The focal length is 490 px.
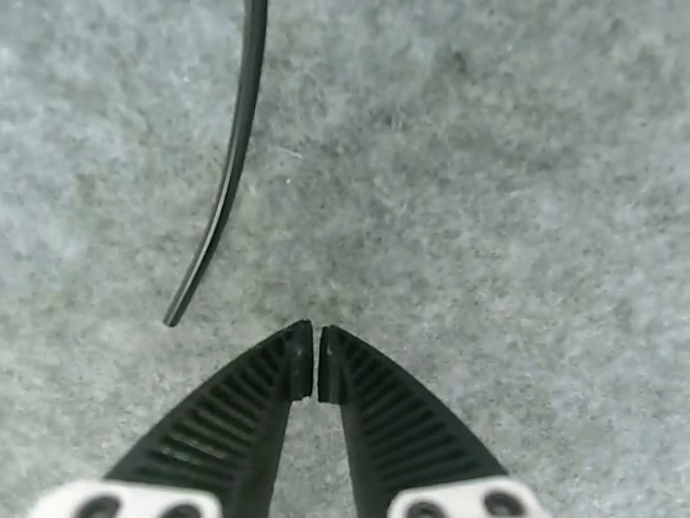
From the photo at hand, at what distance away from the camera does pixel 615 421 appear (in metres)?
0.140

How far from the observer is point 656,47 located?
11.0 cm

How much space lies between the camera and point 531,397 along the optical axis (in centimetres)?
13.7

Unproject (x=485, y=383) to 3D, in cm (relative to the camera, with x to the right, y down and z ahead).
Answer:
(3.9, 3.4, 13.6)

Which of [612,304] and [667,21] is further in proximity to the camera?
[612,304]

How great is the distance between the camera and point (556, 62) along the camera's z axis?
111 mm

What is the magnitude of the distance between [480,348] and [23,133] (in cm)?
12.4

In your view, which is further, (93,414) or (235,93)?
(93,414)

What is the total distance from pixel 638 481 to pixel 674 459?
1.2 cm

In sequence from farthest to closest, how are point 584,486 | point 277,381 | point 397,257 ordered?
point 584,486 → point 397,257 → point 277,381

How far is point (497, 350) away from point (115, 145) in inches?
4.30

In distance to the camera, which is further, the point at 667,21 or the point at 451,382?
the point at 451,382

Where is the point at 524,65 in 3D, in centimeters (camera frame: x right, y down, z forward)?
(4.1, -4.4, 11.1)

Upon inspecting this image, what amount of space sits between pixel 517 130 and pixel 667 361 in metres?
0.078

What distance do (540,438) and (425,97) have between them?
3.98 inches

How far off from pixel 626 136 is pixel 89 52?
0.408ft

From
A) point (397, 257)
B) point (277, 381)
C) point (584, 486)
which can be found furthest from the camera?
point (584, 486)

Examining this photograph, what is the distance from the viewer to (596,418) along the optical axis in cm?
13.9

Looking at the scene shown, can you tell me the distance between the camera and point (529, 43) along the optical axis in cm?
10.9

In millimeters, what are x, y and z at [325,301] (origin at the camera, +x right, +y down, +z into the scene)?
(-5, 11, 128)

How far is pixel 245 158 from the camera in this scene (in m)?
0.117

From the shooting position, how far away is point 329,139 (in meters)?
0.116

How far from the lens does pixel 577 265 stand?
0.412 feet
